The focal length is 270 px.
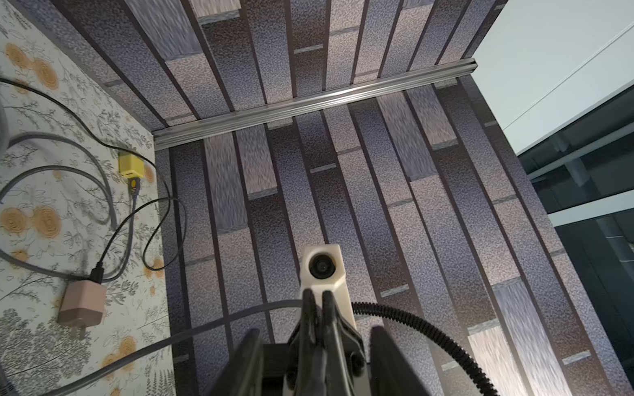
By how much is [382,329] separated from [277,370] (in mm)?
31

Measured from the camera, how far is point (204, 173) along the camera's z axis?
2.391ft

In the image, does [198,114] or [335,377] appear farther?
[198,114]

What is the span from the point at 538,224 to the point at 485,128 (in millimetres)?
272

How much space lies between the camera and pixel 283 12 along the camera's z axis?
0.520 meters

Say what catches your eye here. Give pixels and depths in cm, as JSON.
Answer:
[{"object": "pink plug adapter", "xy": [82, 304], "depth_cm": 32.9}]

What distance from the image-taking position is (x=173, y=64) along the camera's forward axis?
0.552 meters

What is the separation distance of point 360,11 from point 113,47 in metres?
0.486

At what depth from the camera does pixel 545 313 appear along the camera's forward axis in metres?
0.656

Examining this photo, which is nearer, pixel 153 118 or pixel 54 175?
pixel 54 175

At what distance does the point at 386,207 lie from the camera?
714 millimetres

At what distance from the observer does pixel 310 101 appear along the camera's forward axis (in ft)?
2.532

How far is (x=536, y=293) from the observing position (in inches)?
26.21

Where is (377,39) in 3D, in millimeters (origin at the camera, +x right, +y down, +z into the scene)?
(149, -365, 658)

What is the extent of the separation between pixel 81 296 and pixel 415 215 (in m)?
0.659

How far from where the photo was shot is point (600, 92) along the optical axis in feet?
4.863

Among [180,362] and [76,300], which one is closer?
[76,300]

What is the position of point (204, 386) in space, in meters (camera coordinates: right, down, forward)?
(-0.241, 0.374, 0.600)
